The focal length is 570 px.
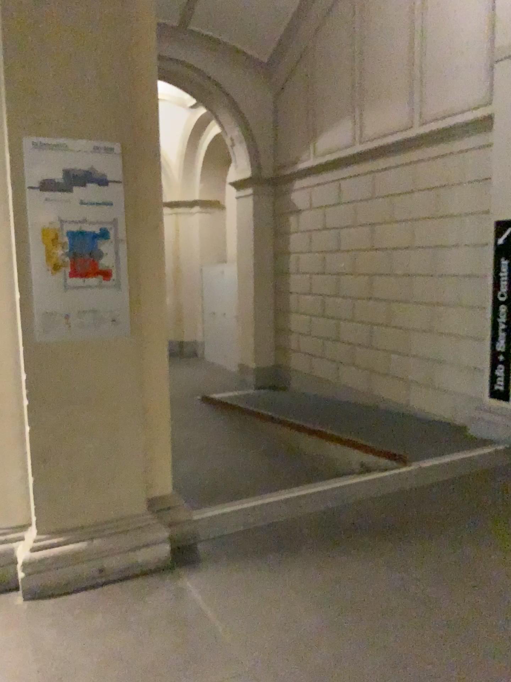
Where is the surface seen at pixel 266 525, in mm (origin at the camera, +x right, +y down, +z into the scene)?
(55, 1070, 3303)

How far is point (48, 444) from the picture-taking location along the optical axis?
2689 millimetres

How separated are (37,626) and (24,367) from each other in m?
1.11

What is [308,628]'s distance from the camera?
2.39 m

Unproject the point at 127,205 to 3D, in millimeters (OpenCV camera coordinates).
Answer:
(-636, -660, 2830)

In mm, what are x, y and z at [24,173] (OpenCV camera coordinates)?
(-1013, -721, 2496)

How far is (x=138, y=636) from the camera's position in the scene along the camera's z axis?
2.36m

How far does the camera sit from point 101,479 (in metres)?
2.84

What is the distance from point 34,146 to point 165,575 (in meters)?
2.09

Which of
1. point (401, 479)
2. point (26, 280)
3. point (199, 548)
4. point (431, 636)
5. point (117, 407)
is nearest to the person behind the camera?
point (431, 636)

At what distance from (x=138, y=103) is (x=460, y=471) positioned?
313cm

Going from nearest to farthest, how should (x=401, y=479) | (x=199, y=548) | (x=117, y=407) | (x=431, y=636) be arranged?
(x=431, y=636) < (x=117, y=407) < (x=199, y=548) < (x=401, y=479)

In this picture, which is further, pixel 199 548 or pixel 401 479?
pixel 401 479

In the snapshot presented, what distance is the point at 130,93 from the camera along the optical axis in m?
2.80

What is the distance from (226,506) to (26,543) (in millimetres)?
1137

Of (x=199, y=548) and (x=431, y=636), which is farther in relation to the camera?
(x=199, y=548)

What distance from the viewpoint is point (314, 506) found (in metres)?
3.54

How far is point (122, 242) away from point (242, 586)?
1734mm

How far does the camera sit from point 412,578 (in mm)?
2752

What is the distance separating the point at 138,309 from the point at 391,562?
1.81m

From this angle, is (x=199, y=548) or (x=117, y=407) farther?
(x=199, y=548)

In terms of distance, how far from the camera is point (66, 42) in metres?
2.52

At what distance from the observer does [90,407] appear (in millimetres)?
2768
